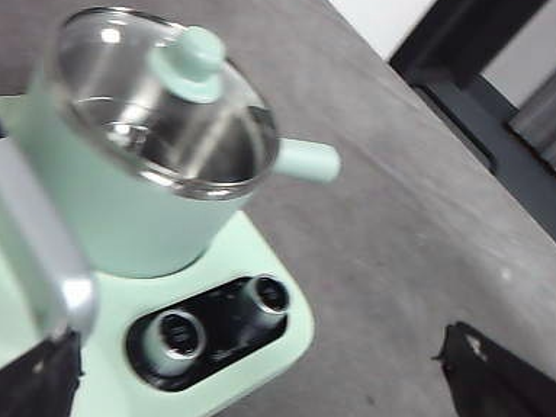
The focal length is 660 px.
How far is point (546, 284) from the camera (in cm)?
83.1
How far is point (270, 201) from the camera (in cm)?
64.7
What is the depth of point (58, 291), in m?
0.306
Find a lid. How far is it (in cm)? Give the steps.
Position in the image: (147, 86)
Opposite edges: (55, 46), (276, 152)
Apparent span = √((276 − 55)² + (152 − 46)²) = 245 px
Actual span ≈ 15.0 cm
Depth = focal length × actual span / apparent span = 660 × 15.0 / 245 = 40.4 cm
